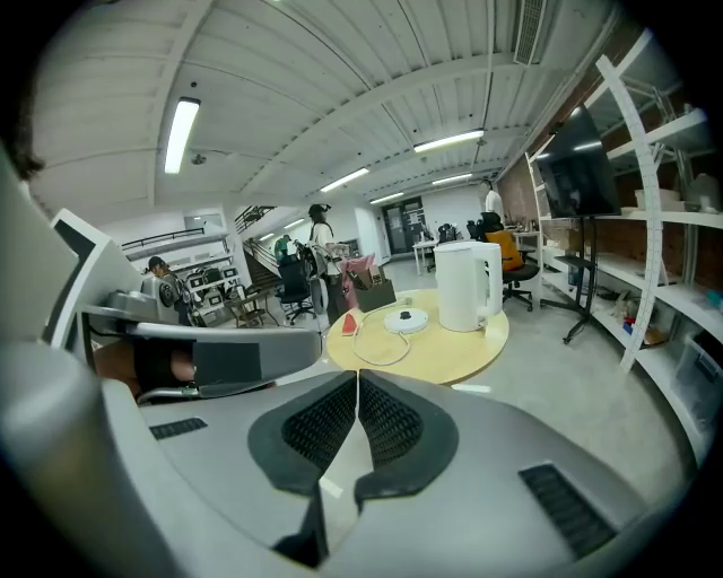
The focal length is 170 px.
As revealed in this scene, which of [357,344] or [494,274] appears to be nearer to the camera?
[494,274]

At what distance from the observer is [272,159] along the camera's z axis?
2.416 metres

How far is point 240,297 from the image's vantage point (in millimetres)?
2481

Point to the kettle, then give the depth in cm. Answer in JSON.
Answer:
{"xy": [465, 285], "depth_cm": 37.8}

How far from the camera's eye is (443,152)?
3.248 metres

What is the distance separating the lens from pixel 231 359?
0.065m

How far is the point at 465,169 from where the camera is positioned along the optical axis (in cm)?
402.0

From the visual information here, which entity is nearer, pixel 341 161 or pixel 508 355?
pixel 508 355

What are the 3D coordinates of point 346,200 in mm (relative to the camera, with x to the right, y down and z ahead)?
(-411, -2780, 5183)

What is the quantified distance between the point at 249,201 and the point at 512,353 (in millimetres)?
5163

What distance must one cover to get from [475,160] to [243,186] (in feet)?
19.822

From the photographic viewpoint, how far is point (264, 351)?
77mm

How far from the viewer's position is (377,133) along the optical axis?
2.395m

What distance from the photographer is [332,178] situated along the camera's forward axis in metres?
3.989

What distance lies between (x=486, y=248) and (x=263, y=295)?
292.7 cm

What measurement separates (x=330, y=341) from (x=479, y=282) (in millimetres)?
463

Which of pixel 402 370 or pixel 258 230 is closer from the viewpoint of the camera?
pixel 402 370

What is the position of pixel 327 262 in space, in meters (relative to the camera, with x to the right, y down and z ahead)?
(-0.344, -0.254, 1.808)
